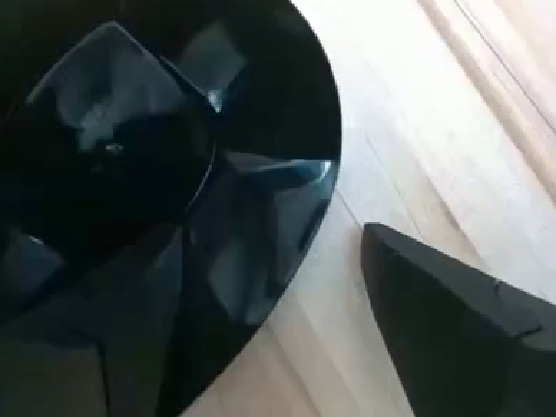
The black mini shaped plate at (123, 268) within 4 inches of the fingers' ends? Yes
